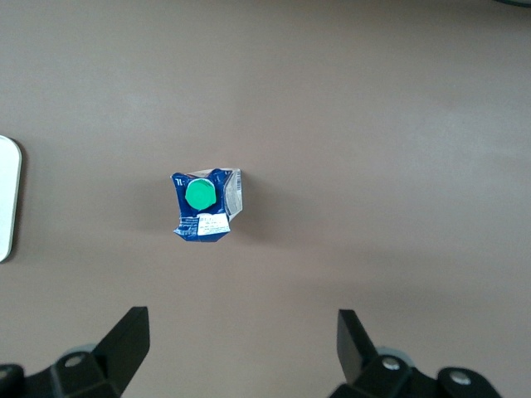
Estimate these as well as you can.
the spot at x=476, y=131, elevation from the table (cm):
0.0
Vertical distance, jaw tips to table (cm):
38.9
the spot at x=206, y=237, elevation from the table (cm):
19.6
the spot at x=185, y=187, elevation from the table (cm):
19.3
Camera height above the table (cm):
54.5
